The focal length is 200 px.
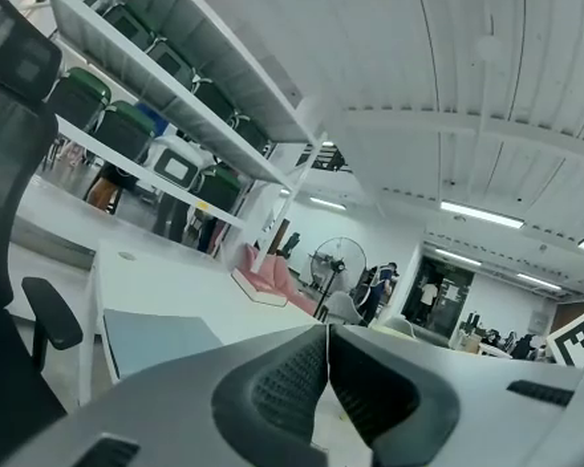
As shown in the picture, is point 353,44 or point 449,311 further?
point 449,311

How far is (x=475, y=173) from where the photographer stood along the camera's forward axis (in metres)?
2.028

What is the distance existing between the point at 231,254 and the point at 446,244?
527.5 centimetres

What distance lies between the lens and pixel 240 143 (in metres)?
1.189

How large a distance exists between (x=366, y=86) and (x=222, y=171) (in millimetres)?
1939

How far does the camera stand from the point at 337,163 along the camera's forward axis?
18.932 feet

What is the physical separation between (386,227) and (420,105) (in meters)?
3.500

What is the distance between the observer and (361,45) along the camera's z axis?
1.450 m

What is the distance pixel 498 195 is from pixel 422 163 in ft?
4.406

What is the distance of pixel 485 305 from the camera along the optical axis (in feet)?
13.079

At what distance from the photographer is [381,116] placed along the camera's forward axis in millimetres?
2092

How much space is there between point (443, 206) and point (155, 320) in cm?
344.2

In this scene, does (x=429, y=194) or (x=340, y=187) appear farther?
(x=340, y=187)

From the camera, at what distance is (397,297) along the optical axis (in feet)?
14.265

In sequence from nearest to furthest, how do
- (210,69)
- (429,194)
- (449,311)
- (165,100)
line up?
(165,100)
(210,69)
(429,194)
(449,311)

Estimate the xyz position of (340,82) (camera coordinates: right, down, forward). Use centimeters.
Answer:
(53.1, -185.5, 205.7)

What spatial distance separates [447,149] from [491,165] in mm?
632

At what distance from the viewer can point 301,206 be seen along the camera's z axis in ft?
21.772

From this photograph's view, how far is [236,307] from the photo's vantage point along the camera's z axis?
26.81 inches

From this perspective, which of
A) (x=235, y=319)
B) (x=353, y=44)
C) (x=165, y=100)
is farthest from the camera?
(x=353, y=44)

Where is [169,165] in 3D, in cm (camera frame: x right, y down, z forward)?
(-71.6, -38.2, 107.1)

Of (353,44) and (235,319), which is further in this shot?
(353,44)

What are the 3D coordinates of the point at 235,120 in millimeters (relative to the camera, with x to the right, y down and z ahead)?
(-399, -753, 1248)
